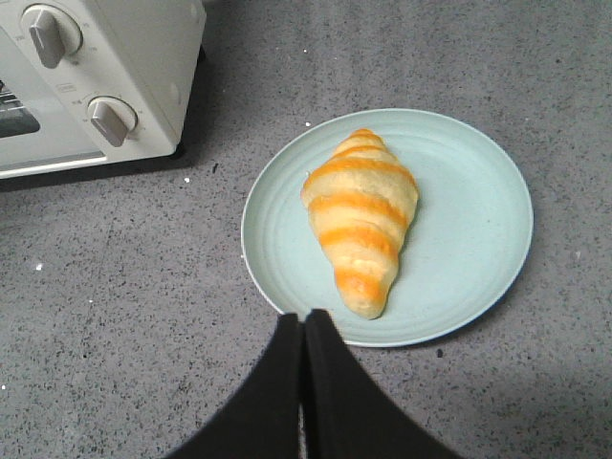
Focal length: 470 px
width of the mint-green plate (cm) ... 19.7
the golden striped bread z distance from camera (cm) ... 31.4
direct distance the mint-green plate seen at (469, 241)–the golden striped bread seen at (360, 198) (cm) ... 8.4
